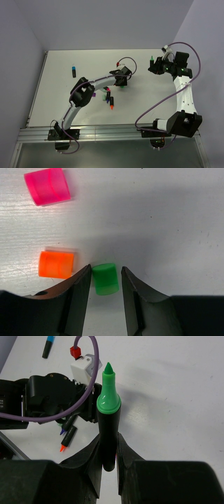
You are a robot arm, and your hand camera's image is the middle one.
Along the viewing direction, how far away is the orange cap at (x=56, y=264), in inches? 5.2
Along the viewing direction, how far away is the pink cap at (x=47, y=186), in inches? 4.4
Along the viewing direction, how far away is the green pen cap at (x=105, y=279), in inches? 5.8
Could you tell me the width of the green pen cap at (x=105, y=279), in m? 0.027
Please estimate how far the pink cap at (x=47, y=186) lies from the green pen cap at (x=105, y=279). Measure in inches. 4.0
